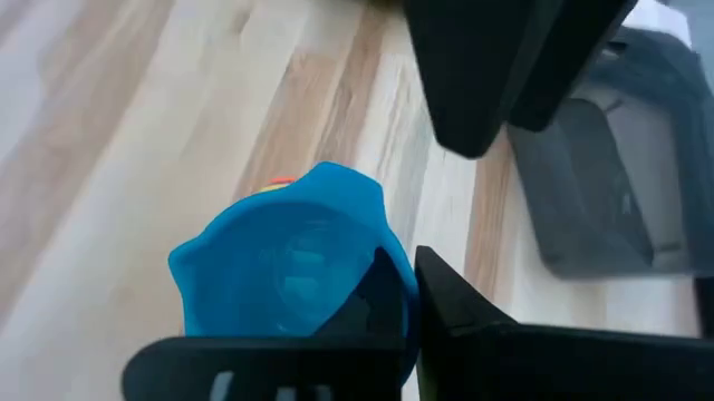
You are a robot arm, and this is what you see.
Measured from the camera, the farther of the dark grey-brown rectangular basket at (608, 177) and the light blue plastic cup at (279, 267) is the dark grey-brown rectangular basket.
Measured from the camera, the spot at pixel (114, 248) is 0.22 m away.
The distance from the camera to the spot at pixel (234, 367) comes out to 0.03 m.
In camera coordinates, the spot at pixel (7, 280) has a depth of 0.20 m.
